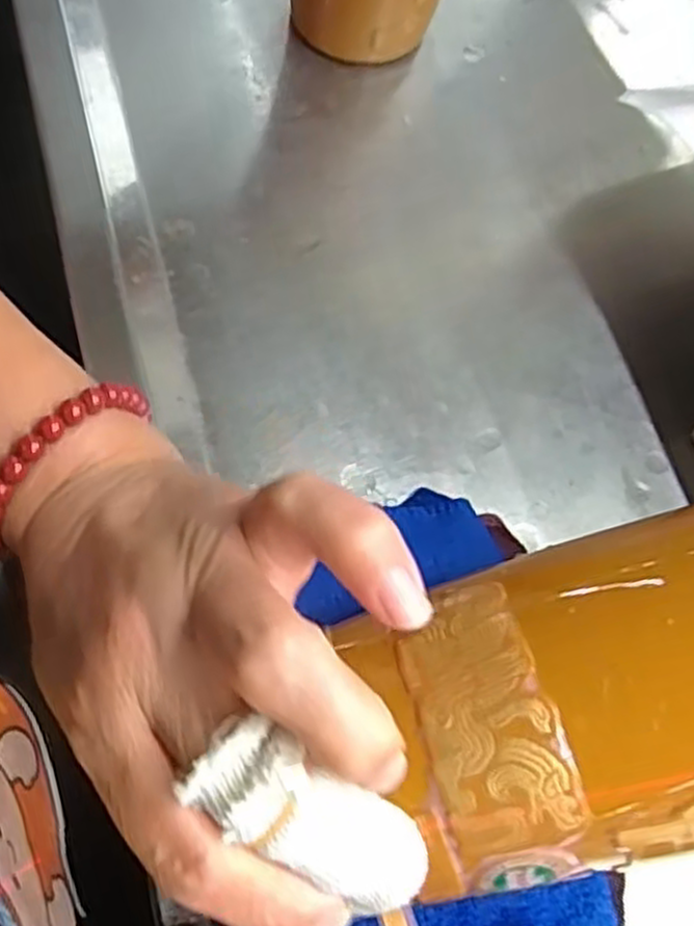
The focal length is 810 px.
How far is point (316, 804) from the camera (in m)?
0.166
